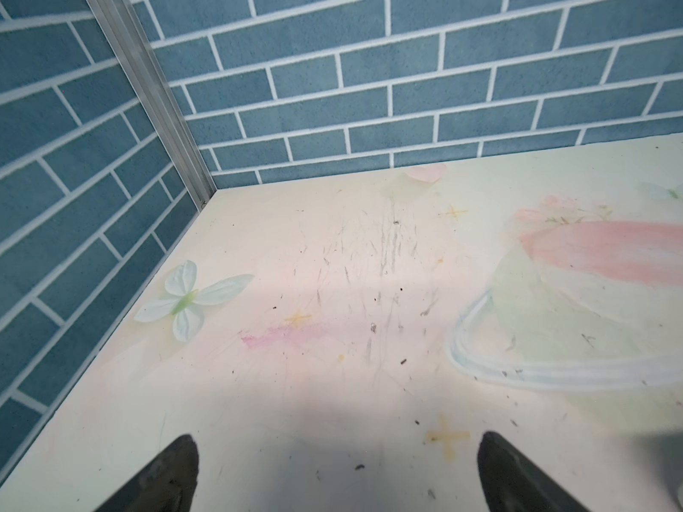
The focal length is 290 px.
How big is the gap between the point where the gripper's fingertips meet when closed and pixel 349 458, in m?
0.092

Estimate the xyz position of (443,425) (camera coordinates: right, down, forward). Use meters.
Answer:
(0.062, 0.096, 0.169)

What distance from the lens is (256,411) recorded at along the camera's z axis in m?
0.193

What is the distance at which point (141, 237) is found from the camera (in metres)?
0.386

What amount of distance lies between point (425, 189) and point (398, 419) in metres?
0.266

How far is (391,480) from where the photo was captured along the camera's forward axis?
0.152 meters

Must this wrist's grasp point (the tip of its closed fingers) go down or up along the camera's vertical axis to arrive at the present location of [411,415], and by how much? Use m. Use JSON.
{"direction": "down", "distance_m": 0.036}

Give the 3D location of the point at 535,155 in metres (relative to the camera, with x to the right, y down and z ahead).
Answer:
(0.248, -0.118, 0.383)

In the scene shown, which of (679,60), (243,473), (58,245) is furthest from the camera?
(679,60)

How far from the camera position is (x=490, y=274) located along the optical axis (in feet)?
0.821

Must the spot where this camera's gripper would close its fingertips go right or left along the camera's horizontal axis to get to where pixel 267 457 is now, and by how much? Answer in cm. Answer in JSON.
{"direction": "left", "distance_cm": 4.4}

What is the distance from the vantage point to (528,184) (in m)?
0.340

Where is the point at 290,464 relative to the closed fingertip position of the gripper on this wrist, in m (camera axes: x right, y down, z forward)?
(-0.028, 0.060, 0.076)

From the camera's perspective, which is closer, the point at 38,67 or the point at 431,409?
the point at 431,409

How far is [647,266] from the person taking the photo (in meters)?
0.233

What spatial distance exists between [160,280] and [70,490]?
7.54 inches

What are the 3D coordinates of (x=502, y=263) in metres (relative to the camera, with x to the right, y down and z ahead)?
(0.143, 0.007, 0.258)

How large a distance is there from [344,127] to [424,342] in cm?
33.1

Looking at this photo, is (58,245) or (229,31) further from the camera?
(229,31)

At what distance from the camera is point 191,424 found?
7.63 inches

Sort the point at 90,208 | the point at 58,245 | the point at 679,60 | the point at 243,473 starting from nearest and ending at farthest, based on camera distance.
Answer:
the point at 243,473 < the point at 58,245 < the point at 90,208 < the point at 679,60

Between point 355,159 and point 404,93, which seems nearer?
point 404,93

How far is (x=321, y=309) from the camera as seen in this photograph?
0.252 meters

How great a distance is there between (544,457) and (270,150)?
1.533ft

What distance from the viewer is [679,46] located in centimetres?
35.0

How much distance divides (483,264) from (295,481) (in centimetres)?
21.8

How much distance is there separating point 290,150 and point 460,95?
25.2 cm
